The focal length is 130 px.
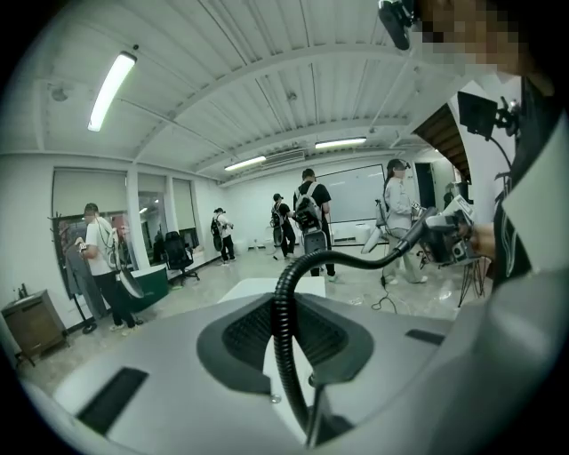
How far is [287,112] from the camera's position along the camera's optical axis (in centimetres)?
182.5

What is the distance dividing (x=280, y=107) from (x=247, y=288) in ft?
8.159

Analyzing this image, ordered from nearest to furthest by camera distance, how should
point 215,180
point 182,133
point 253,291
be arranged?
1. point 253,291
2. point 182,133
3. point 215,180

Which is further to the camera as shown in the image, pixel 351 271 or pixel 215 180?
pixel 215 180

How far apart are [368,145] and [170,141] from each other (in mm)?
4690

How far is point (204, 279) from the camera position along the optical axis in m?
2.415

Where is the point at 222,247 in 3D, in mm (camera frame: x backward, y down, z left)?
(-3362, 545, 1585)

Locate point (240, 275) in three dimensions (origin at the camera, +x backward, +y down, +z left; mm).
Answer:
(-2461, 956, 817)

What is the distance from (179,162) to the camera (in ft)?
8.353

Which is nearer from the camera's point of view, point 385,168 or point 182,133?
point 182,133

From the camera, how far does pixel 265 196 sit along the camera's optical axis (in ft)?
13.520

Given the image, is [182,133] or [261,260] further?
[261,260]

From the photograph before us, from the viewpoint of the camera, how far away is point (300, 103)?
1.635m

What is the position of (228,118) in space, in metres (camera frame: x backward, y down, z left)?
(-1.725, -1.752, 0.861)

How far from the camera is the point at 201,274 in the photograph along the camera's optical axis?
2.693 metres

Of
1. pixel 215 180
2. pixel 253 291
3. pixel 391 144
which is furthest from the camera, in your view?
pixel 215 180

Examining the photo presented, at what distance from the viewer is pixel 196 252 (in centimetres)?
314.0

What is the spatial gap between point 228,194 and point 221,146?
211.7 centimetres

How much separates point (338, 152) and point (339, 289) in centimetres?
355.7

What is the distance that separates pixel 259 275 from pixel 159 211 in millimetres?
2686

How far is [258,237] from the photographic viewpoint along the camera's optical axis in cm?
432.5

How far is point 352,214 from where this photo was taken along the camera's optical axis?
6.690 feet

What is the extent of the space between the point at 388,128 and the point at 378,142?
0.749 metres
